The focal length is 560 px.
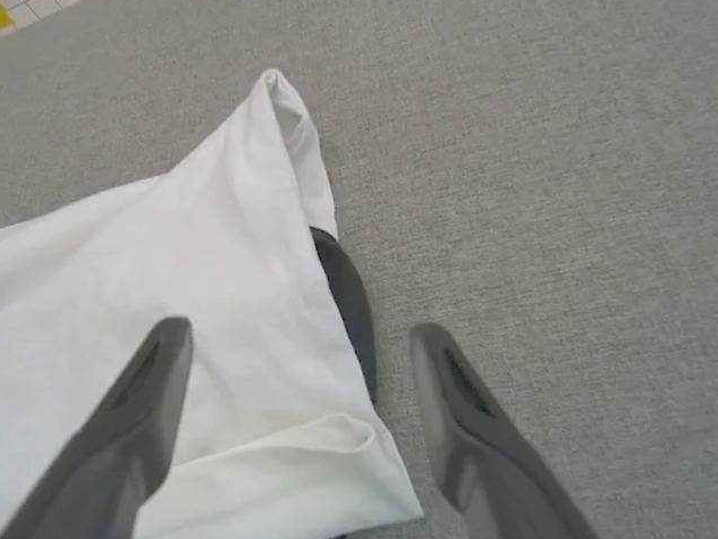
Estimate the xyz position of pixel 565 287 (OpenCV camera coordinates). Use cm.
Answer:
(6.8, 0.6, 19.7)

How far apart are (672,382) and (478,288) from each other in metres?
0.063

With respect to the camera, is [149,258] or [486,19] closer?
[149,258]

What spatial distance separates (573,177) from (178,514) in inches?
6.92

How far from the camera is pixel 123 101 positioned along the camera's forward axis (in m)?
0.312

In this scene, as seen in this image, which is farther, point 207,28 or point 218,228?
point 207,28

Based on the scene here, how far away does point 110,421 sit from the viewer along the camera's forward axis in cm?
7.5

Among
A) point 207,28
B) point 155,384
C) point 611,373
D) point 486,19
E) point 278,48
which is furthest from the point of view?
point 207,28

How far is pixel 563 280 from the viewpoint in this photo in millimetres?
198

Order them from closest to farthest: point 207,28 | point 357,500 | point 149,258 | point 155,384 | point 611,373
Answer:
1. point 155,384
2. point 357,500
3. point 611,373
4. point 149,258
5. point 207,28

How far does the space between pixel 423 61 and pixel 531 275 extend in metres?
0.118

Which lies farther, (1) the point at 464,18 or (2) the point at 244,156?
(1) the point at 464,18

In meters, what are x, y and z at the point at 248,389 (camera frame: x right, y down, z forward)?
(-0.035, 0.038, 0.174)

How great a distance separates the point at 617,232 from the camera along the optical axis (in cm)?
20.1

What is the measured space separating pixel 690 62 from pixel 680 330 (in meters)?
0.110

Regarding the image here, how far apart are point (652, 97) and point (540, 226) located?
6.8cm

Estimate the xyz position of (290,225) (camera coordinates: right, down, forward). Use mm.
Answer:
(-23, -15, 186)

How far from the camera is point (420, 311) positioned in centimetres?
20.4

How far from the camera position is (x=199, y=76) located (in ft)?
0.991

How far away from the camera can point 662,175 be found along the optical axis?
8.13 inches

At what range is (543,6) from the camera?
10.29 inches

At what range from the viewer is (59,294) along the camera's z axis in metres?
0.217

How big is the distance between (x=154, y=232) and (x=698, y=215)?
19.0 centimetres
